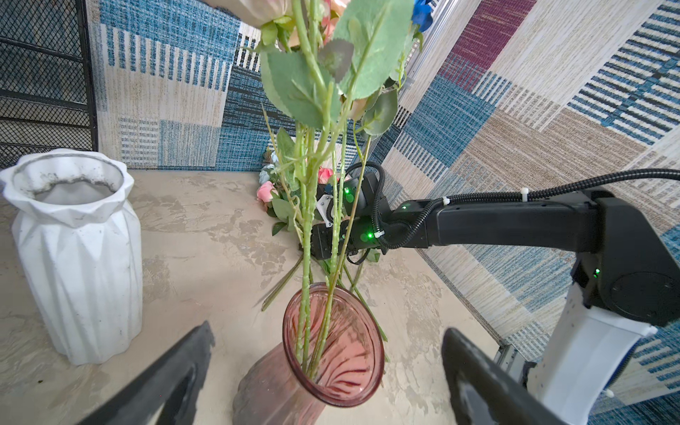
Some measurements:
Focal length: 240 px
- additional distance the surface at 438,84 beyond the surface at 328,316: 51.3 centimeters
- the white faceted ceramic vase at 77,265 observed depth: 19.1 centimeters
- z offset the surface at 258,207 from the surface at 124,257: 38.6 centimeters
